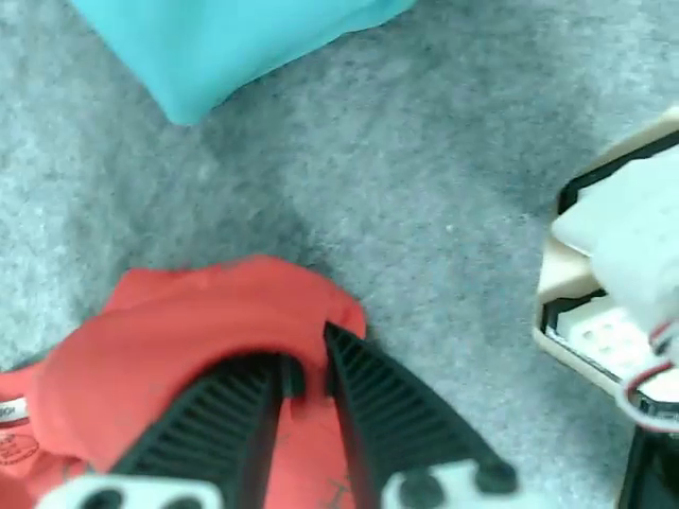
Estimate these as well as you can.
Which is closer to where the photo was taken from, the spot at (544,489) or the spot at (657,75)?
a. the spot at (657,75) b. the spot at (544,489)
a. the spot at (657,75)

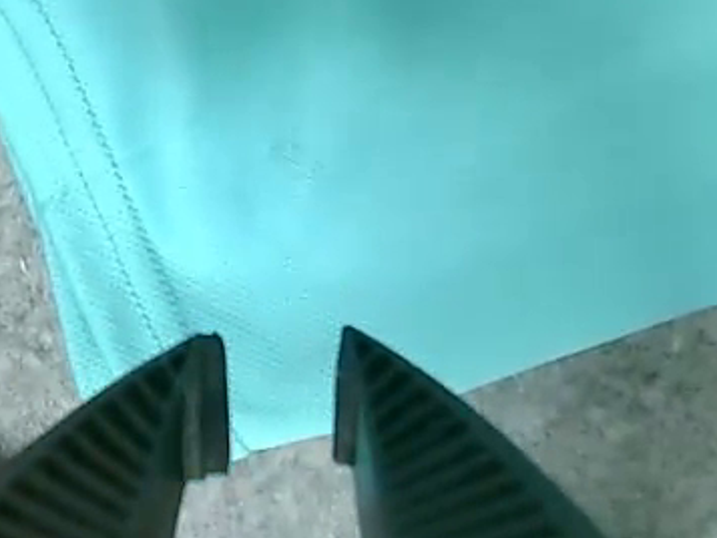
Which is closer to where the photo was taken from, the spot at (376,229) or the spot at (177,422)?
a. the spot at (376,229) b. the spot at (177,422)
b. the spot at (177,422)

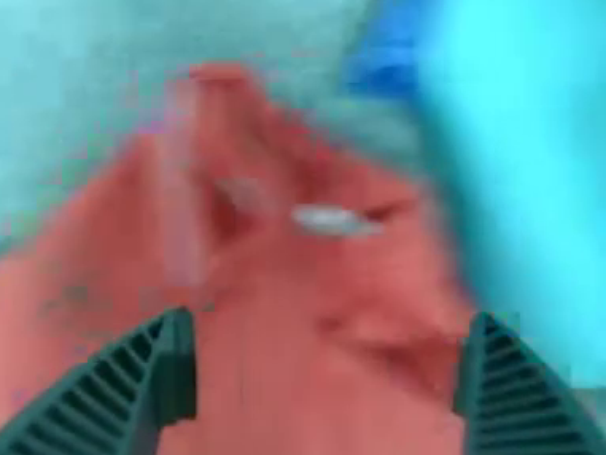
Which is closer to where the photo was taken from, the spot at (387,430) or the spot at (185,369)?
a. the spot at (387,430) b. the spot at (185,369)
b. the spot at (185,369)

